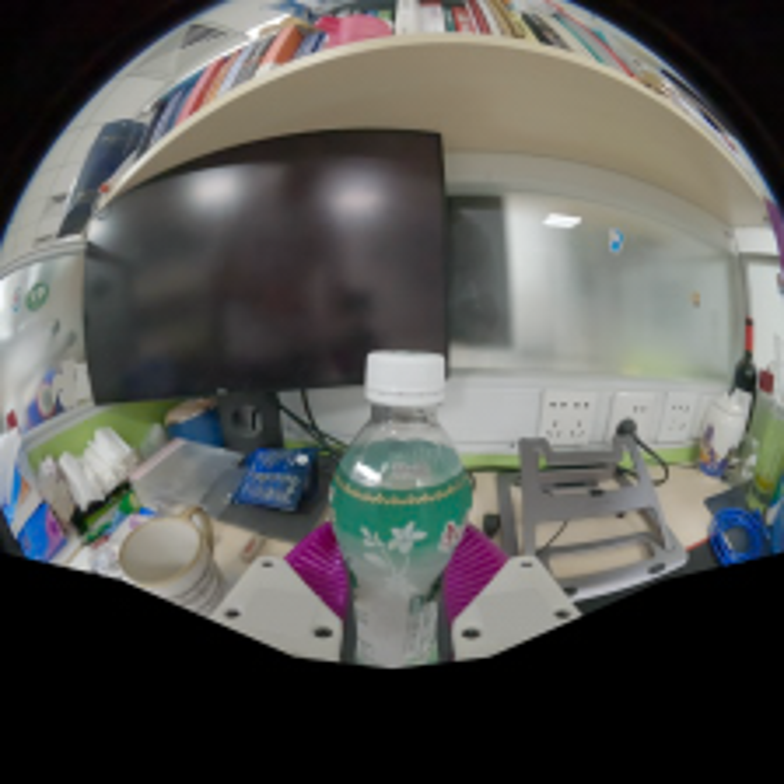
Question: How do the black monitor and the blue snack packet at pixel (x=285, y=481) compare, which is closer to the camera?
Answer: black monitor

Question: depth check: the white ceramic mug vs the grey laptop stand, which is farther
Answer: grey laptop stand

